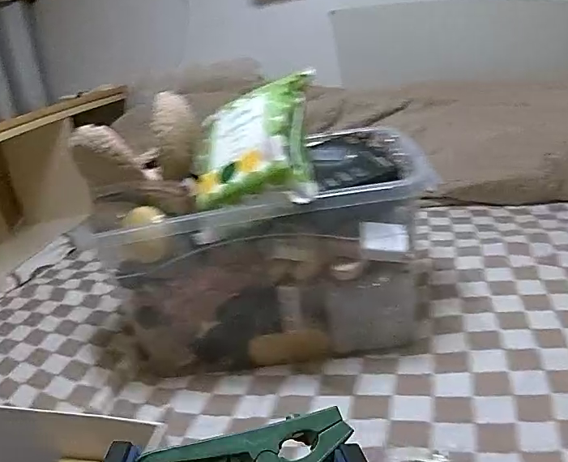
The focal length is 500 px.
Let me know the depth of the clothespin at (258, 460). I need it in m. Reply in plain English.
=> 0.109 meters or so.
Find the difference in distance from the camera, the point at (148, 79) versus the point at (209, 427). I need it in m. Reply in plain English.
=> Something like 0.811 meters.
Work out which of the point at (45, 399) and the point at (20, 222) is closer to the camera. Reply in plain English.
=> The point at (45, 399) is nearer.
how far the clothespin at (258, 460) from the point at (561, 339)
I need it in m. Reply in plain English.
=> 0.497 meters or so.
